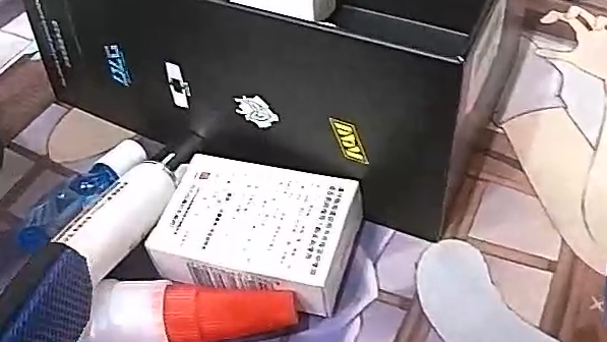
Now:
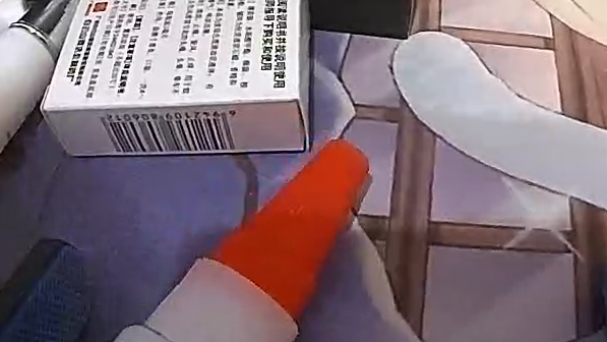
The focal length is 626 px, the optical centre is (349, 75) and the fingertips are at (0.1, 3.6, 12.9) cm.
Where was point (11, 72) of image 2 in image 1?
[130, 213]
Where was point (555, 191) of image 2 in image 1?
out of view
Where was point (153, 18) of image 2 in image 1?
[239, 196]
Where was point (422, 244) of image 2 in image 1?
out of view
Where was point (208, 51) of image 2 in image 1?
[271, 233]
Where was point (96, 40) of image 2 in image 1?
[195, 203]
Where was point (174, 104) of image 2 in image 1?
[238, 268]
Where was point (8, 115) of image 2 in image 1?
[121, 243]
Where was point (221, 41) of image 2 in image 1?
[282, 228]
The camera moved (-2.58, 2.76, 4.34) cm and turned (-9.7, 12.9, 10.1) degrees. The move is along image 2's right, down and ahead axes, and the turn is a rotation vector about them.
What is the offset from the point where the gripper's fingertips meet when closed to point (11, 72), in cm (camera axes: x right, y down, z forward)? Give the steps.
Same point in image 1: (130, 213)
Lens distortion: too large to triangulate
Depth by eye ≈ 12.4 cm
Right of the camera ≈ -7.5 cm
Down from the camera ≈ -0.1 cm
From the fingertips = (right, down, depth) - fingertips = (-7.5, -0.1, 12.4) - (0.1, 3.6, 12.9) = (-7.6, -3.7, -0.5) cm
Between the fingers? no
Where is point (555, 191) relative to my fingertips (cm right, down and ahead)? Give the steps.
Same point in image 1: out of view, so can't triangulate
Depth by eye ≈ 13.0 cm
Right of the camera ≈ 4.5 cm
Down from the camera ≈ 2.5 cm
From the fingertips = (right, down, depth) - fingertips = (4.5, 2.5, 13.0) - (0.1, 3.6, 12.9) = (4.4, -1.1, 0.1) cm
Between the fingers? maybe
